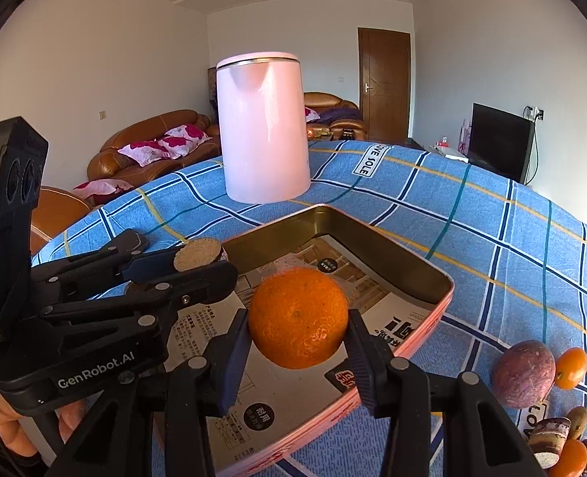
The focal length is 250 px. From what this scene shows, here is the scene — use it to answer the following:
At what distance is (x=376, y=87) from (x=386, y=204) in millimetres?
4200

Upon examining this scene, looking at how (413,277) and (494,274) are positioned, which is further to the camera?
(494,274)

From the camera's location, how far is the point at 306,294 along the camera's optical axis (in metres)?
0.100

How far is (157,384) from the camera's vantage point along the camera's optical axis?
0.210 ft

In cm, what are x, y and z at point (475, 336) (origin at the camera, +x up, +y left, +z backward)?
(-7.7, -14.6, -14.8)

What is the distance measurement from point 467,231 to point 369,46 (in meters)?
4.339

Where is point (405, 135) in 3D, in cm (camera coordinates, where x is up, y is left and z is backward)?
(185.9, -198.1, -383.7)

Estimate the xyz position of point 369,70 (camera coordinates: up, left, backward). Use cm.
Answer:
(282.2, -124.5, -329.7)

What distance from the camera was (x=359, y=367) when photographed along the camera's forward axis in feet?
0.268

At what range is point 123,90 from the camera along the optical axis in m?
2.050

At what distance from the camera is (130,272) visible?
130 mm

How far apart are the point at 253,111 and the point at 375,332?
28.6 centimetres

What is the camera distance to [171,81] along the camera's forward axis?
277.8cm

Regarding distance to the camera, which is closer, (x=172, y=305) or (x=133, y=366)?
(x=133, y=366)

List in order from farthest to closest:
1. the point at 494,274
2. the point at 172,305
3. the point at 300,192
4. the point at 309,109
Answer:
the point at 309,109, the point at 300,192, the point at 494,274, the point at 172,305

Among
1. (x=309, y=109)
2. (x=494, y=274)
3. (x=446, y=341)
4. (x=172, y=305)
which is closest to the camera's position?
(x=172, y=305)

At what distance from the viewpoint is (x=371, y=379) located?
6.9 centimetres

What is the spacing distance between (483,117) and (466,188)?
175.8cm

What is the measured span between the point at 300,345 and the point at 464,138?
246.0cm

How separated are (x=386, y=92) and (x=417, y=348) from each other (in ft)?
14.611

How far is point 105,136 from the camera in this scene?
1.995m

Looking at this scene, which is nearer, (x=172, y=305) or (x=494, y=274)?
(x=172, y=305)

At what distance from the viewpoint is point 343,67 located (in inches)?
130.23
